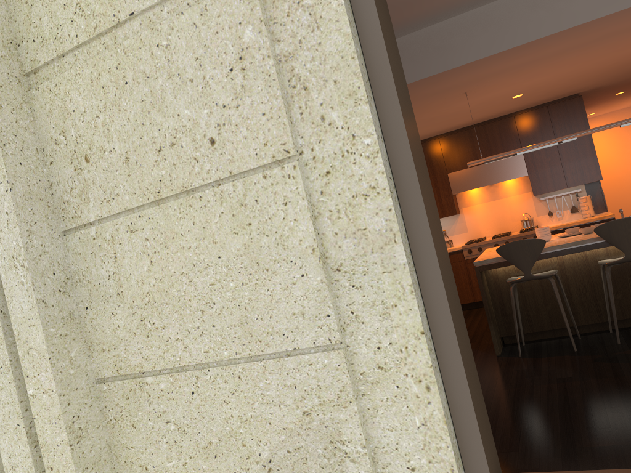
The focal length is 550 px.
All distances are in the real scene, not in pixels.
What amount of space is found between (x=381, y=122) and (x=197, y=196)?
0.60 metres

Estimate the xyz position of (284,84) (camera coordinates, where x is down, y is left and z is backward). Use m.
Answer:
(-0.43, 0.09, -1.54)

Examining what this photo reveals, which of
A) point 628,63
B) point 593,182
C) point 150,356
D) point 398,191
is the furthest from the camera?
point 593,182

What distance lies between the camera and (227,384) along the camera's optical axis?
1.68 metres

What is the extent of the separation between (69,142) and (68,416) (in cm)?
92

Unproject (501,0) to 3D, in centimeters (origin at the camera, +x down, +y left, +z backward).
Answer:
(-190, -150, -440)

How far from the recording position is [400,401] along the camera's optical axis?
1471 mm

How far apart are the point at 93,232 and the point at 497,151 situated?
22.8 feet

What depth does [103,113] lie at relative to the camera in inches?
70.8

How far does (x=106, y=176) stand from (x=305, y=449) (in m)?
1.08

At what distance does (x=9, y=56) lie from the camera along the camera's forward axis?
191 cm

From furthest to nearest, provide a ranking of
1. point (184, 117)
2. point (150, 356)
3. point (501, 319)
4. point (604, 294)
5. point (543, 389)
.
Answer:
point (501, 319) > point (604, 294) > point (543, 389) > point (150, 356) > point (184, 117)

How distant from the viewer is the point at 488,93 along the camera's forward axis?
6005mm

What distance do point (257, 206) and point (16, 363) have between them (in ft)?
3.52

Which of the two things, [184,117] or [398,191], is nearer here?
[398,191]

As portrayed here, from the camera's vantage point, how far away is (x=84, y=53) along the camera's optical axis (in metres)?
1.83

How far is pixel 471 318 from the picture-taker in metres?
7.20

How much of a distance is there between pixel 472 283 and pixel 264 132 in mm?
6728

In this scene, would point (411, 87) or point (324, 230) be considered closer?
point (324, 230)

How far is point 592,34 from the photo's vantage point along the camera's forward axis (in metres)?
4.56

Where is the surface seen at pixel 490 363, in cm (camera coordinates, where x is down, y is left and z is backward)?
(116, -159, -499)

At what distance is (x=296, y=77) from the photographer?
152cm

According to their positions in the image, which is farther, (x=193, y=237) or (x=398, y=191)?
(x=193, y=237)
